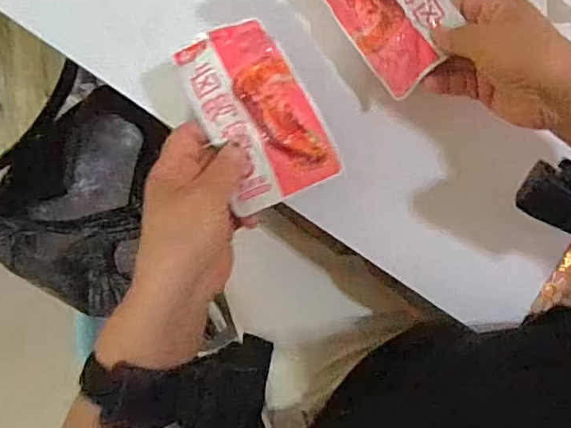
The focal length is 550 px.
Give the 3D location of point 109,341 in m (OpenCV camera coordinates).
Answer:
(-0.099, 0.072, 0.344)

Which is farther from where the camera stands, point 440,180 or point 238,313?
point 238,313

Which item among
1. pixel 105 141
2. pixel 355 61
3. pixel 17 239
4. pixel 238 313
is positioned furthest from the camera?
pixel 105 141

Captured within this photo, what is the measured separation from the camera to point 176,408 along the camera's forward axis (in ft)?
1.18

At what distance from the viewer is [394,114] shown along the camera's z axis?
0.41m

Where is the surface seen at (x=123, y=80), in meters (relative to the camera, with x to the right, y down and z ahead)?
(-0.130, -0.112, 0.467)

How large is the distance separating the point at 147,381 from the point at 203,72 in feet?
0.67

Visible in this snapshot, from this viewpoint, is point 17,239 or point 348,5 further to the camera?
point 17,239

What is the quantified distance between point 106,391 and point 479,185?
284 mm

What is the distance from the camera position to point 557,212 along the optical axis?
307 millimetres

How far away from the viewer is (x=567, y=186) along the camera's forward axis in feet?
0.97

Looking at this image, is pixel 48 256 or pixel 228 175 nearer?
pixel 228 175

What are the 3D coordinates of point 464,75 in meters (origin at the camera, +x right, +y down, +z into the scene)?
(0.125, -0.096, 0.357)

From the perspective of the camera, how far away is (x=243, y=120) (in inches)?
15.05

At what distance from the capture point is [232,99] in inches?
15.22

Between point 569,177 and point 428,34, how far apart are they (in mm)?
142

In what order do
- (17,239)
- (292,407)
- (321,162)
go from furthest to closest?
(17,239), (292,407), (321,162)

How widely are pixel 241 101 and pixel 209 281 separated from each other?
124mm

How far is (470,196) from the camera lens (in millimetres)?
406

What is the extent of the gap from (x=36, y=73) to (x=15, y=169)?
110 millimetres

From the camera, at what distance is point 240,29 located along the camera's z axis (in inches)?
15.60

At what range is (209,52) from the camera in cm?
39.1

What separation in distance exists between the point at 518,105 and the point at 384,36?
11.3cm
